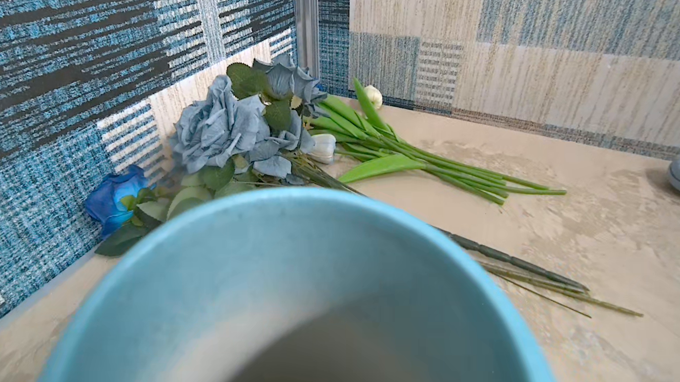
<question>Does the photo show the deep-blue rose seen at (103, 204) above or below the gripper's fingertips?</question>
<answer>The deep-blue rose seen at (103, 204) appears above the gripper's fingertips in the photo.</answer>
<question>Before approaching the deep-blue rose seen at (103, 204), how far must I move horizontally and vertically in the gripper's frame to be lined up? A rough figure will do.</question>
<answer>The sideways and vertical offset from the gripper's axis to the deep-blue rose seen at (103, 204) is 0.20 metres to the left and 0.13 metres down.</answer>
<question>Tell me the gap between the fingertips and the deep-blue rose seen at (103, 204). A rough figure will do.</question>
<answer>Measured at the fingertips, my distance to the deep-blue rose seen at (103, 204) is 0.33 metres.</answer>
